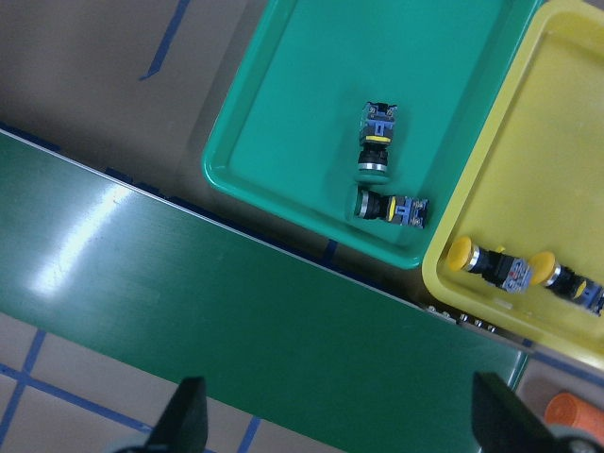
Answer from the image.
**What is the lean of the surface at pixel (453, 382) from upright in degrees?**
89

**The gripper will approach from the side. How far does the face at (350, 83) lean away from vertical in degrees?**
89

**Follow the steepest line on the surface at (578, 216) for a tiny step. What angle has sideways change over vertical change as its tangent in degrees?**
87

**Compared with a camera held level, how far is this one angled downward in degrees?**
88

